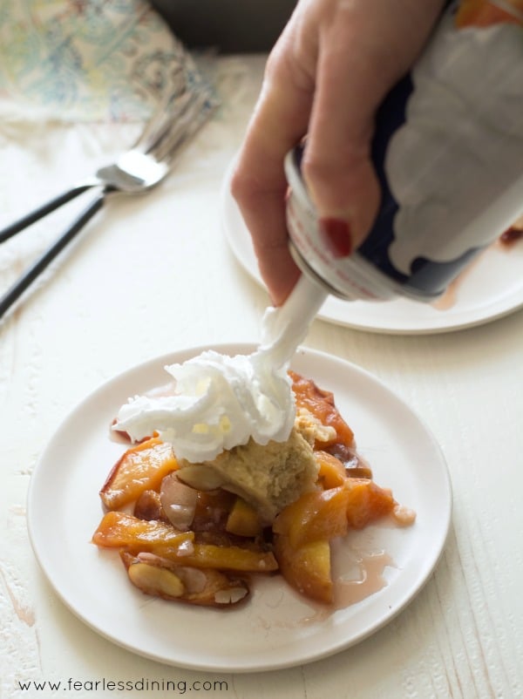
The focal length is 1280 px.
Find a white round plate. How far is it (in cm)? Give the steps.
Location: (272, 599)
Opposite edges: (35, 550), (450, 515)
Apparent span = sqrt((450 - 35)**2 + (550 - 515)**2) = 416 px
Real span ~ 16.1 cm
Depth = focal length * real span / apparent span = 1280 * 16.1 / 416 = 49.5 cm
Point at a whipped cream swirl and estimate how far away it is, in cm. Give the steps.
Location: (230, 390)
Opposite edges: (132, 438), (324, 297)
Apparent span = sqrt((324 - 132)**2 + (438 - 297)**2) = 238 px
Real span ~ 9.1 cm
Depth = focal length * real span / apparent span = 1280 * 9.1 / 238 = 48.9 cm
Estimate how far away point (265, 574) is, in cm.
48.8
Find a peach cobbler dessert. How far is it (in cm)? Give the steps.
Location: (244, 510)
Opposite edges: (98, 544), (370, 478)
Apparent span = sqrt((370 - 98)**2 + (544 - 478)**2) = 280 px
Real span ~ 10.8 cm
Depth = focal length * real span / apparent span = 1280 * 10.8 / 280 = 49.4 cm
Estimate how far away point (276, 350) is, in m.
0.486
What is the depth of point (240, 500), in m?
0.498
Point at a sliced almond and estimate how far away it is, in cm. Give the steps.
Location: (156, 580)
Opposite edges: (127, 569), (183, 592)
Apparent span = sqrt((183 - 127)**2 + (592 - 569)**2) = 61 px
Real span ~ 2.2 cm
Depth = focal length * real span / apparent span = 1280 * 2.2 / 61 = 46.2 cm
